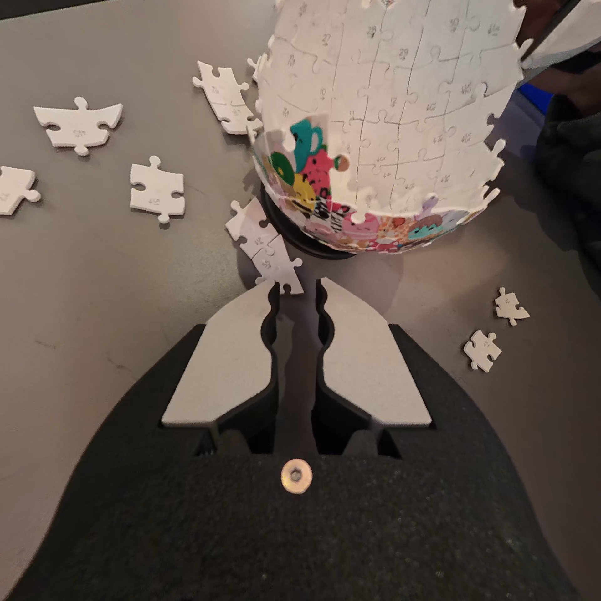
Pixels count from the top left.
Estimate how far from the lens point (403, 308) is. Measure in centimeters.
Roughly 18.8 cm.
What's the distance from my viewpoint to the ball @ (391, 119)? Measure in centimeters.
Roughly 14.3 cm.
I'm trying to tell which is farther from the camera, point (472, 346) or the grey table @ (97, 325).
Point (472, 346).
